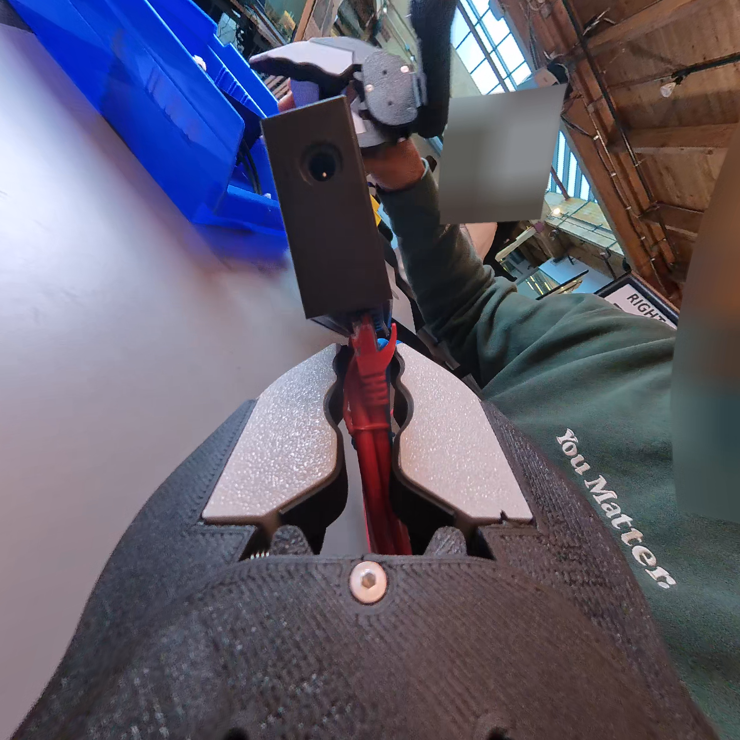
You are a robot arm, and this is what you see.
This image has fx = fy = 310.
Q1. Which one is farther, camera-wise: the spot at [627, 83] or the spot at [98, 26]?
1) the spot at [627, 83] 2) the spot at [98, 26]
A1. 1) the spot at [627, 83]

Q2. camera to the spot at [660, 106] distance pls
1) 3425 mm 2) 2129 mm
A2. 1) 3425 mm

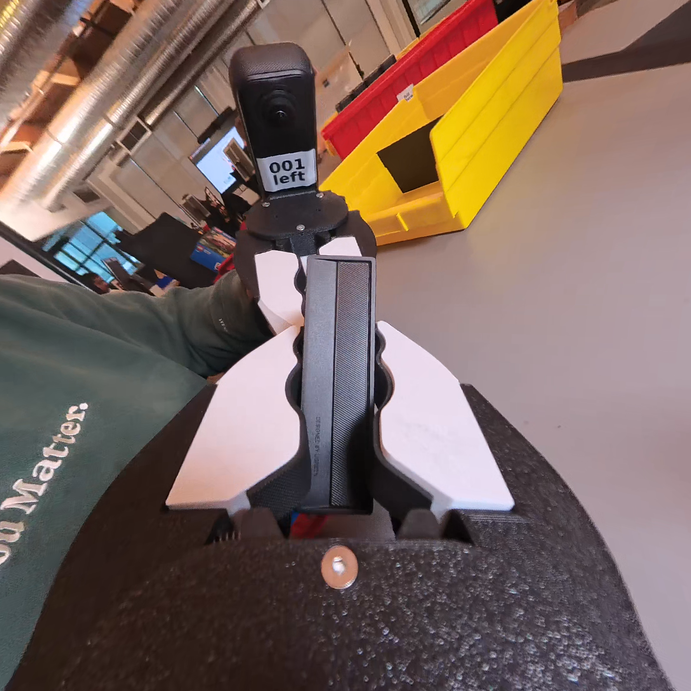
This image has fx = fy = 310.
Q3. Which one is farther, camera-wise: the spot at [17, 445] or the spot at [152, 303]?
1) the spot at [17, 445] 2) the spot at [152, 303]
A3. 2) the spot at [152, 303]

Q4. camera to the spot at [105, 146] distance pls
1) 4820 mm 2) 2381 mm
A4. 1) 4820 mm

